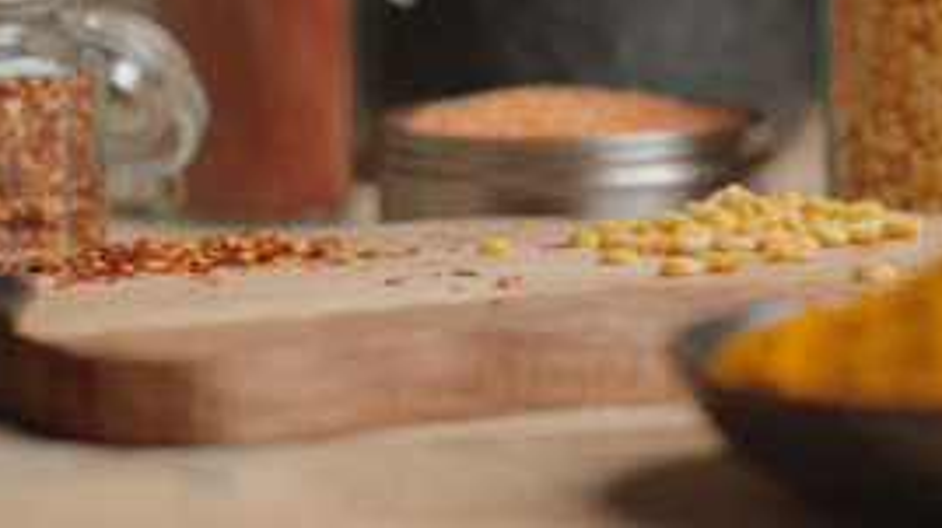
Input: Please report the distance between the lens and the small metal bowl of pink salt @ [562, 152]. Answer in centimetres.
Output: approximately 116.5 centimetres
Input: Please report the distance between the lens and the point at [688, 159]. Answer in centimetres.
Output: approximately 118.0 centimetres
Input: What is the depth value of the point at [842, 40] in centimetres?
Output: approximately 117.2 centimetres
